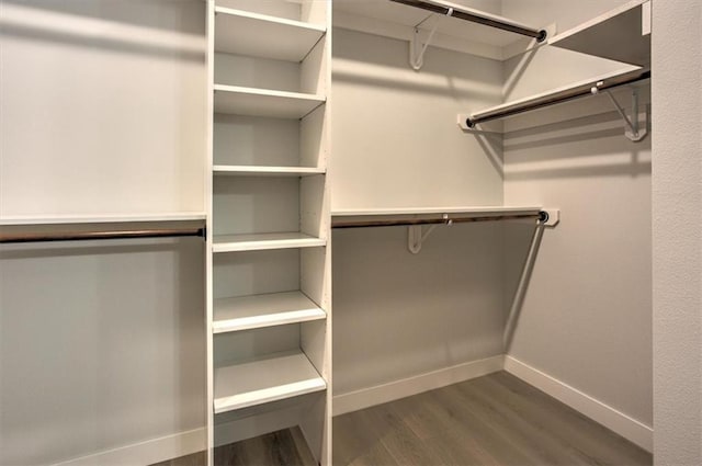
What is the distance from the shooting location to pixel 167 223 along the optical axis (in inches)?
62.6

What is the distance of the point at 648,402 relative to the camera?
1.69 meters

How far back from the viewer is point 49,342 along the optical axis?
57.4 inches

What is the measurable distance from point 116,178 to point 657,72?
5.68 feet

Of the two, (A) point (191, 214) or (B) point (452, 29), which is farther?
(B) point (452, 29)

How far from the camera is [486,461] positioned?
1.62 m

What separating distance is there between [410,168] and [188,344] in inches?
55.4

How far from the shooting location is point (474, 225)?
2.32m

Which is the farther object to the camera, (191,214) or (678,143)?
(191,214)

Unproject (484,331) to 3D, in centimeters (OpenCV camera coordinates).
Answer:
(83, 62, 237)

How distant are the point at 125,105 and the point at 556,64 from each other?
2090mm

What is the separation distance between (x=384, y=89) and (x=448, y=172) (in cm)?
60

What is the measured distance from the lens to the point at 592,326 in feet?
6.27

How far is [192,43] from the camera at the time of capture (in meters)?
1.60

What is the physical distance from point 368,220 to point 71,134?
47.5 inches

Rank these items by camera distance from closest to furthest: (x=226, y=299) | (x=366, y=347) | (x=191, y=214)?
1. (x=191, y=214)
2. (x=226, y=299)
3. (x=366, y=347)

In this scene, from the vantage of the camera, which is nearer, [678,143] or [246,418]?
[678,143]

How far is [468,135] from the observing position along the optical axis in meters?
2.26

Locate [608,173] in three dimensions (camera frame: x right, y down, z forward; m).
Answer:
(1.23, -0.28, 1.81)

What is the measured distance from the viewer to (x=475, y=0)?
222 centimetres

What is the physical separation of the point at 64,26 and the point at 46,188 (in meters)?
0.61

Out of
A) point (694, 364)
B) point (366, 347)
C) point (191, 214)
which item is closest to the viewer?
point (694, 364)

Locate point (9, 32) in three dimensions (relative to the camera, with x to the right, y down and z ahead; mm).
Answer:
(-1215, -714, 1350)
